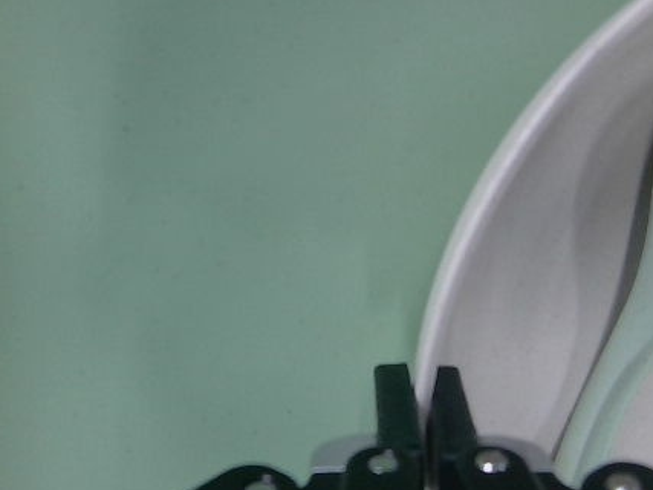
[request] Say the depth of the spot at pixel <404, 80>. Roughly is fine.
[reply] 7 in
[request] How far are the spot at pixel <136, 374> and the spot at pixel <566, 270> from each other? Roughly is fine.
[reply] 4 in
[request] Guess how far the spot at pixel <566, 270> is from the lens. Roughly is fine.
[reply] 7 in
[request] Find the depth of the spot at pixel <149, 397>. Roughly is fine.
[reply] 7 in
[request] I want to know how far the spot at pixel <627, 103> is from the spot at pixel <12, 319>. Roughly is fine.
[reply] 6 in
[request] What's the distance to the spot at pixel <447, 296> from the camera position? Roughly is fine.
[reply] 6 in
